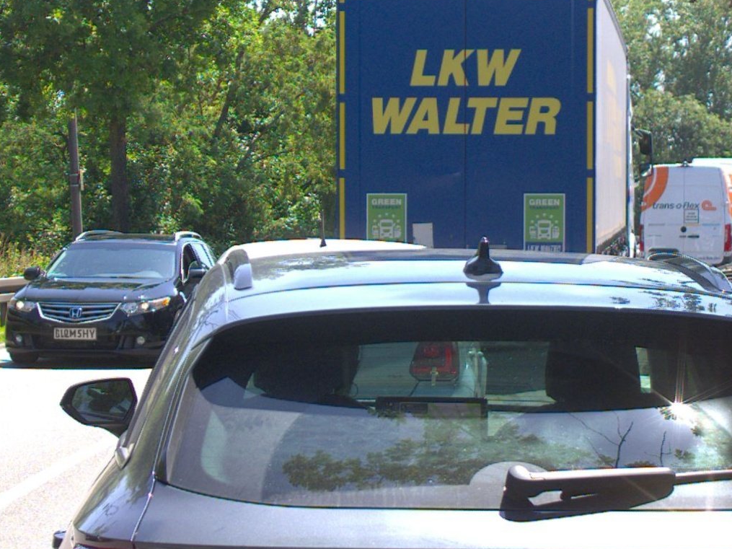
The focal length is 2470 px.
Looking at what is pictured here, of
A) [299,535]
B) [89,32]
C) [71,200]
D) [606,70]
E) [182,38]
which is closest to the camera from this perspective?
[299,535]

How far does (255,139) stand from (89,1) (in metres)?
20.5

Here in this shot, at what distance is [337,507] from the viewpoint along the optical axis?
401cm

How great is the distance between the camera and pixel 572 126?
2404cm

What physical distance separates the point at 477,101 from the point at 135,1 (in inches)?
596

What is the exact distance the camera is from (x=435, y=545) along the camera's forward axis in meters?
3.96

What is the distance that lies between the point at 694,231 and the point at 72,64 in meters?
15.9

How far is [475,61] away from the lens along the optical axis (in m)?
24.2

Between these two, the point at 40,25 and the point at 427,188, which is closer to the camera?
the point at 427,188

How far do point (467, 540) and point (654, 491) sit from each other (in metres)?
0.39

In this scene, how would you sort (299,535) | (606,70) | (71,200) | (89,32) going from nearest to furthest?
(299,535) < (606,70) < (89,32) < (71,200)

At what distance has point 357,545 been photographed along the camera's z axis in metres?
4.01

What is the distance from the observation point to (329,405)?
4308mm

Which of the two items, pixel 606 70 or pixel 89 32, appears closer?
pixel 606 70

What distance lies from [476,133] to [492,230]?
957mm

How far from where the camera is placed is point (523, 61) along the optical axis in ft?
79.0

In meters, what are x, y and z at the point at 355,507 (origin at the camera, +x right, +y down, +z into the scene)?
(-0.02, 0.38, 4.05)

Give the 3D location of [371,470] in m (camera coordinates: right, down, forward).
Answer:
(0.01, 0.32, 4.14)

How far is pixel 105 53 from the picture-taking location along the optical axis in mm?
39893

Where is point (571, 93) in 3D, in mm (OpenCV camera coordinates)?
(1986, -1740, 24030)

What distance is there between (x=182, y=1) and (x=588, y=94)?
15.9 m

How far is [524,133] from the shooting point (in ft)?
79.1

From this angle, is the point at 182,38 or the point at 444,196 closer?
the point at 444,196
